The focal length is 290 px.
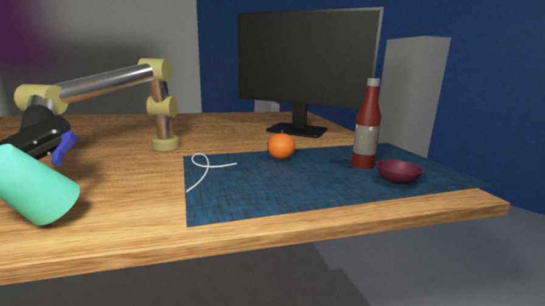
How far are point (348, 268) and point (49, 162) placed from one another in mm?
1399

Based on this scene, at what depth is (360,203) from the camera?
0.571 metres

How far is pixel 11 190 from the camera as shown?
39.1 cm

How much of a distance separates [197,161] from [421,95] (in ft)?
7.546

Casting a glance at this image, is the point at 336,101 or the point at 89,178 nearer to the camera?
the point at 89,178

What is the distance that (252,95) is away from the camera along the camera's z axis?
3.913 ft

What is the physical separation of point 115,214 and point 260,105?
182.8 cm

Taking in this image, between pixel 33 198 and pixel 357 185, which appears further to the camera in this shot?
pixel 357 185

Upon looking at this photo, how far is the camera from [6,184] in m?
0.385

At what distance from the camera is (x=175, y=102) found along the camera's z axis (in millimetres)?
853

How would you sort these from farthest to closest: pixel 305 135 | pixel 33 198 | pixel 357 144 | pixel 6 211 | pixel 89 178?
pixel 305 135 > pixel 357 144 > pixel 89 178 > pixel 6 211 > pixel 33 198

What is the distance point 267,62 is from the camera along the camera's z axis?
1.130 metres

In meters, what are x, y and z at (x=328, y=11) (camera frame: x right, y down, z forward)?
(0.195, -0.492, 0.991)

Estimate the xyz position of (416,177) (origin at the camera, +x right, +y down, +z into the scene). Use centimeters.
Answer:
(32.4, 5.5, 64.2)

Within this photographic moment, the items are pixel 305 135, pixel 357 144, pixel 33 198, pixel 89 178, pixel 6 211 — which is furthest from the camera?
pixel 305 135

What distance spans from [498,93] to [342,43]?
192.7 cm

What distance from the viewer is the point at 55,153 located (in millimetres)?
451

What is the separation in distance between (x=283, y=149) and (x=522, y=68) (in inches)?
90.55

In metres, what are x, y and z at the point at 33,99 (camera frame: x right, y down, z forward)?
(-0.472, -0.105, 0.565)

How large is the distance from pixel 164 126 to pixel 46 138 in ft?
1.224

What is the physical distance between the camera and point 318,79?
1.068 metres

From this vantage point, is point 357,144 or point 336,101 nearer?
point 357,144

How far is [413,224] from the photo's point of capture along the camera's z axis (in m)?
0.541
